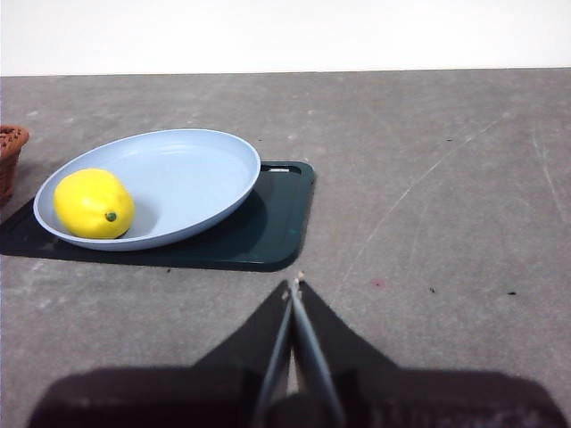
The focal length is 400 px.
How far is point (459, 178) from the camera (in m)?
0.40
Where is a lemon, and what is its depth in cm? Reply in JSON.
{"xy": [94, 205], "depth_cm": 30.0}
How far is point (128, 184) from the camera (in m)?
0.40
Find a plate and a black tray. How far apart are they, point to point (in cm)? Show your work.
Plate: pixel (187, 177), depth ≈ 40.8 cm
Black tray: pixel (259, 238), depth ≈ 33.0 cm
Offset in the image plane ≈ 9.7 cm
Depth offset = 40.8 − 33.0 = 7.8 cm
Total distance = √(offset in the image plane² + depth offset²) = √(9.7² + 7.8²) = 12.4 cm
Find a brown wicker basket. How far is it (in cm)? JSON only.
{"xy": [14, 137], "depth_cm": 38.1}
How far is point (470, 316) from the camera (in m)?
0.26
